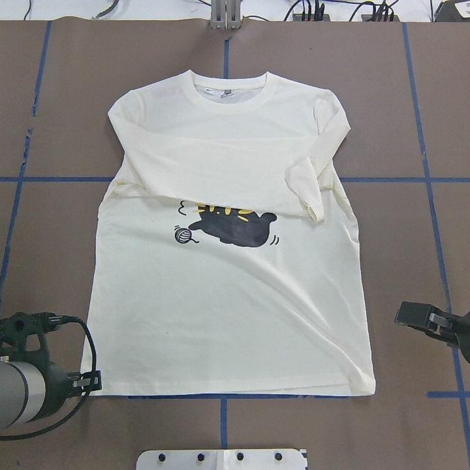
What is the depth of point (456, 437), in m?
0.74
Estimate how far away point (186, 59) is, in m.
1.00
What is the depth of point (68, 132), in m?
0.93
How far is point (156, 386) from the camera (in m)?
0.76
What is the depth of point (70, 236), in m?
0.85
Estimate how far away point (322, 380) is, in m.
0.76
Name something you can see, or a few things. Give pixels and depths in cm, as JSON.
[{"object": "aluminium frame post", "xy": [225, 14], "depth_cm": 99.1}]
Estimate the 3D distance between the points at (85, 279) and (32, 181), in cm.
23.4
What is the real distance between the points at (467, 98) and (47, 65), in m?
0.91
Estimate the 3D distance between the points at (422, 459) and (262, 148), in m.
0.62
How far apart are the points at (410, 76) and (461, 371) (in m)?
0.61
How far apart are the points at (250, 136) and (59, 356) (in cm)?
54.9
